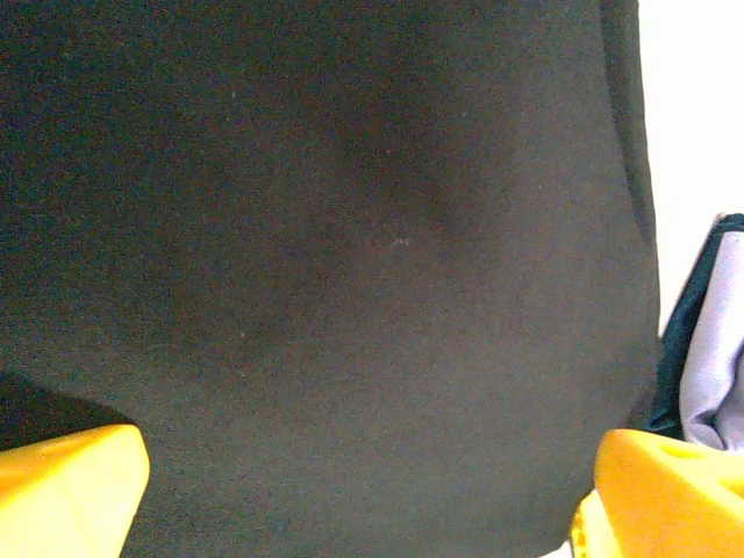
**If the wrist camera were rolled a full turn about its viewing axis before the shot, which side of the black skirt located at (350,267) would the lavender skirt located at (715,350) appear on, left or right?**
right

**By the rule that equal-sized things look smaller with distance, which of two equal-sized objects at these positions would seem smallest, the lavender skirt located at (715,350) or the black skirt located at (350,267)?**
the lavender skirt

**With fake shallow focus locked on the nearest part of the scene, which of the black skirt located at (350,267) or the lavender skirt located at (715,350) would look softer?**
the lavender skirt

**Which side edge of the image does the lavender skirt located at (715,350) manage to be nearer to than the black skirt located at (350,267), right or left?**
right

